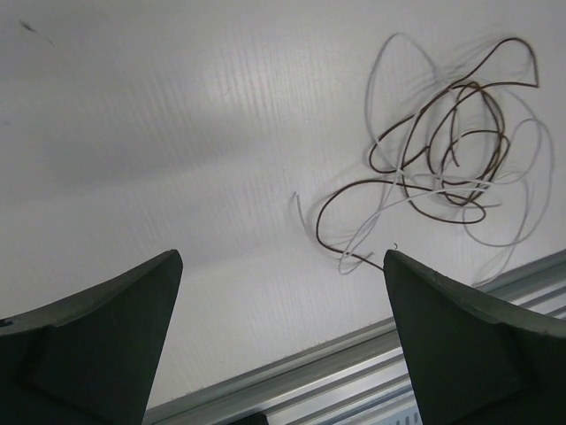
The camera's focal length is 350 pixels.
excess range of the spot at (x=495, y=15) relative to the spot at (x=162, y=32) (centimeters)	5.2
viewer distance to the spot at (x=143, y=68) (centimeters)	19.4
the spot at (x=223, y=359) z-depth (centimeters)	28.3
the spot at (x=439, y=227) observed depth (centimeters)	29.8
